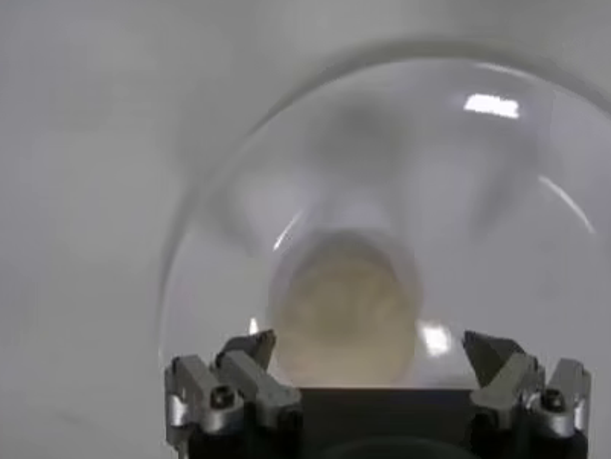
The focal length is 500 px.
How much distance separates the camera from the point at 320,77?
0.976ft

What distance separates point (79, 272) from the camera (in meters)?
0.30

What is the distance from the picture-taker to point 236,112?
0.30 meters

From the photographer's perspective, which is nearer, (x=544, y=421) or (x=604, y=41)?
(x=544, y=421)

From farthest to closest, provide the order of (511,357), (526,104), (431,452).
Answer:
(526,104) → (511,357) → (431,452)

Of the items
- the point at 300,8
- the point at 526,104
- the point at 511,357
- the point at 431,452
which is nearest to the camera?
the point at 431,452

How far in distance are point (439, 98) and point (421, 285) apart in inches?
4.24

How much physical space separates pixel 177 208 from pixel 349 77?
0.12 meters

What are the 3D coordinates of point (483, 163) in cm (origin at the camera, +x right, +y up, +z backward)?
(10.4, 3.8, -28.2)

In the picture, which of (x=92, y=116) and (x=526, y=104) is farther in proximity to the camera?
(x=92, y=116)

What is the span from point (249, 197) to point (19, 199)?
0.14 m

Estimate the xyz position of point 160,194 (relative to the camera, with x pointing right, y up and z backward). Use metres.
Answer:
(-0.084, 0.021, -0.300)

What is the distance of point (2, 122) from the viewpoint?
0.30 meters

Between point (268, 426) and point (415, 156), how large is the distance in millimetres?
182

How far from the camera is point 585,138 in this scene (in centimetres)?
27.0

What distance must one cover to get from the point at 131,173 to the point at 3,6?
12.4 cm

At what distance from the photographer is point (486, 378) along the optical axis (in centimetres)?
18.5

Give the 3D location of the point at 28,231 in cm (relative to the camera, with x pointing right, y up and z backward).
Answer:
(-16.0, -0.1, -30.2)

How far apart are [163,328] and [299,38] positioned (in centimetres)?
18.4

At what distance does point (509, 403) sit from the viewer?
0.15m

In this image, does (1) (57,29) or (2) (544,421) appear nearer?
(2) (544,421)

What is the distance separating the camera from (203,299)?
0.919 feet

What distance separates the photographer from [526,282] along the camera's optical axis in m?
0.29
